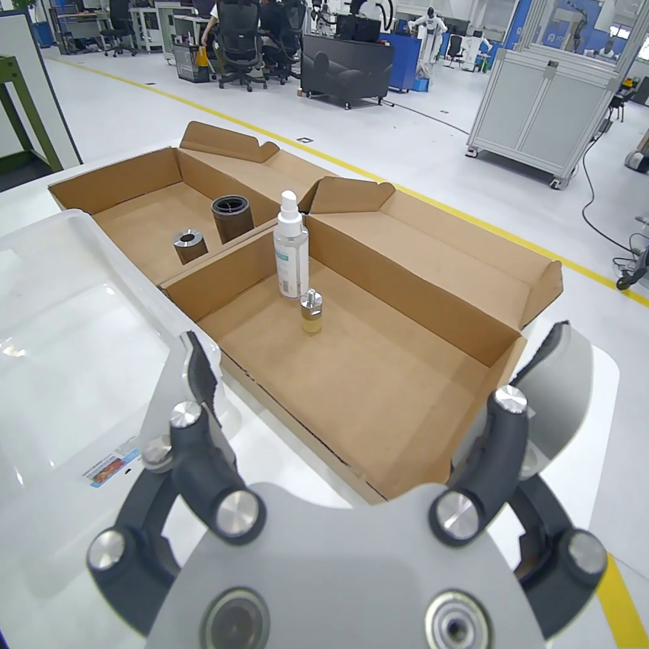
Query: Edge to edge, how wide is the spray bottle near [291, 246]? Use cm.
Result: about 3.8 centimetres
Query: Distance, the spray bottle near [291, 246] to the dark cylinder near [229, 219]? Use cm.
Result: about 13.0 centimetres
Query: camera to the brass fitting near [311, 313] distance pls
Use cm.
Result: about 34.1 centimetres
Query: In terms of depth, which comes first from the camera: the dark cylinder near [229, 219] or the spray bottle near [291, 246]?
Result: the spray bottle
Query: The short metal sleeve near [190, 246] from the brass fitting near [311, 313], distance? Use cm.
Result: about 18.5 centimetres
